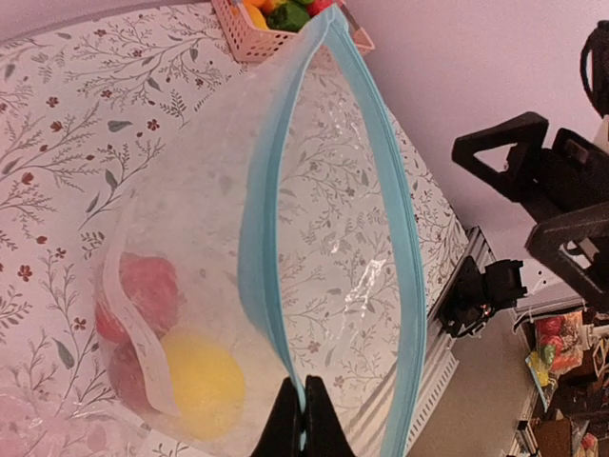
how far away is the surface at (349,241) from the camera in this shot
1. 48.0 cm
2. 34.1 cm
1
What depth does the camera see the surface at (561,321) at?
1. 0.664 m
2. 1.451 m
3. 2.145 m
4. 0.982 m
1
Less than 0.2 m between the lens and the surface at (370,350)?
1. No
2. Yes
1
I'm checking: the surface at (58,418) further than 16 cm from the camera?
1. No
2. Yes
2
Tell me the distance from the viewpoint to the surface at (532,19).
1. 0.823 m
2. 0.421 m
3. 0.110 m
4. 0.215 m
2
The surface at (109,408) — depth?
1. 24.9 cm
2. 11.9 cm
1
